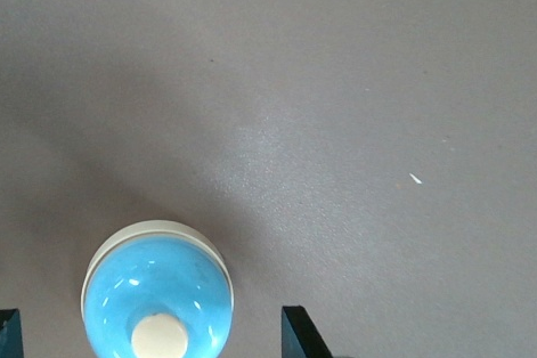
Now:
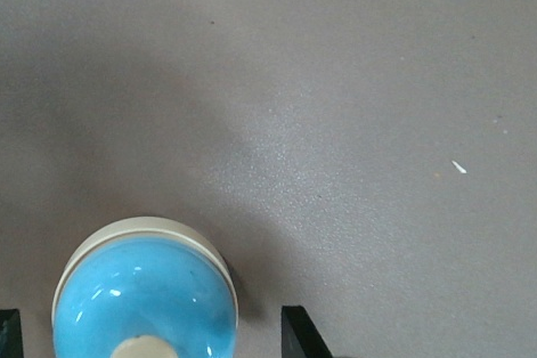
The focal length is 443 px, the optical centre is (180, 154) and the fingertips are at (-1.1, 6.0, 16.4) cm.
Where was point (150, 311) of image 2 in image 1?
[163, 295]
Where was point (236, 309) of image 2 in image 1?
[232, 295]
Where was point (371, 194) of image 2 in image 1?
[343, 201]
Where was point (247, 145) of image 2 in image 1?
[241, 161]
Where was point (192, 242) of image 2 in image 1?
[194, 239]
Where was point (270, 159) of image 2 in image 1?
[260, 172]
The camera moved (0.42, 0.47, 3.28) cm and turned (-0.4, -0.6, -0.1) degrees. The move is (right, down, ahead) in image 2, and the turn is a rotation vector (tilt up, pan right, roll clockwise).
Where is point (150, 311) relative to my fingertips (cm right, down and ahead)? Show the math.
Match in image 1: (163, 295)
Lens distortion: small
Without the rotation = (163, 295) rotated by (0.4, 0.6, 0.1) degrees = (167, 292)
Parallax in y = 292 - 311 = -19 px
Pixels from centre = 292 - 154 = 138 px
Depth = (focal length · move down - pixels from centre · move ahead) / parallax = (443 · 0.47 - 138 · 3.28) / (-19) = (208.21 - 452.64) / (-19) = -244.43 / (-19) = 12.9 cm
Right of the camera = (x - centre x) · depth / focal length = (150 - 180) · 12.9 / 443 = -0.9 cm
Down from the camera = (y - centre y) · depth / focal length = (311 - 154) · 12.9 / 443 = 4.6 cm
From the fingertips = (right, down, depth) - fingertips = (-0.9, 4.6, 12.9) - (-1.1, 6.0, 16.4) = (0.2, -1.4, -3.5) cm
Is that point where the fingertips would close? maybe
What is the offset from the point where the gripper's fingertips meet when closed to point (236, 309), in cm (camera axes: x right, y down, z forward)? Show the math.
Match in image 1: (232, 295)
Lens distortion: small
Without the rotation = (232, 295) rotated by (0.4, 0.6, 0.1) degrees = (236, 292)
Parallax in y = 292 - 309 = -17 px
Pixels from centre = 292 - 154 = 138 px
Depth = (focal length · move down - pixels from centre · move ahead) / parallax = (443 · 0.47 - 138 · 3.28) / (-17) = (208.21 - 452.64) / (-17) = -244.43 / (-17) = 14.4 cm
Right of the camera = (x - centre x) · depth / focal length = (236 - 180) · 14.4 / 443 = 1.8 cm
Down from the camera = (y - centre y) · depth / focal length = (309 - 154) · 14.4 / 443 = 5.0 cm
From the fingertips = (right, down, depth) - fingertips = (1.8, 5.0, 14.4) - (-1.1, 6.0, 16.4) = (2.9, -1.0, -2.0) cm
Is that point where the fingertips would close? maybe
